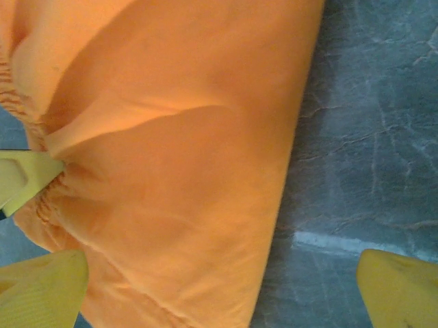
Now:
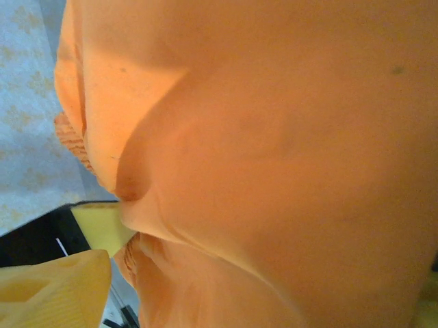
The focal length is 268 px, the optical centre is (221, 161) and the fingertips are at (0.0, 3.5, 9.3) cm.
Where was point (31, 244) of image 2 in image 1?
out of view
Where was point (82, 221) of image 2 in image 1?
out of view
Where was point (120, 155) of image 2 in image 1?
[65, 68]
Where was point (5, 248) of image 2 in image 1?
out of view
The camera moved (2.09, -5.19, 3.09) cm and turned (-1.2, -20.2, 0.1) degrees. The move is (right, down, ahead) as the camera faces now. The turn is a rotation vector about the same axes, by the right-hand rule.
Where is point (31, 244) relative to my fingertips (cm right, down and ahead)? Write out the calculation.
In image 1: out of view, so can't triangulate
Depth ≈ 19.9 cm
Right of the camera ≈ -14.3 cm
Down from the camera ≈ 6.2 cm
From the fingertips = (right, down, depth) - fingertips = (-14.3, 6.2, 19.9) - (0.0, 3.5, 9.3) = (-14.3, 2.7, 10.6) cm
Between the fingers? no
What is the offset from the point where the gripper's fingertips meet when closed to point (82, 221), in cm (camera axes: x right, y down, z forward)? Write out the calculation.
In image 1: out of view, so can't triangulate
Depth ≈ 22.4 cm
Right of the camera = (x - centre x) · depth / focal length = (82 - 221) · 22.4 / 268 = -11.6 cm
Down from the camera = (y - centre y) · depth / focal length = (221 - 161) · 22.4 / 268 = 5.0 cm
From the fingertips = (right, down, depth) - fingertips = (-11.6, 5.0, 22.4) - (0.0, 3.5, 9.3) = (-11.6, 1.5, 13.1) cm
Between the fingers? no
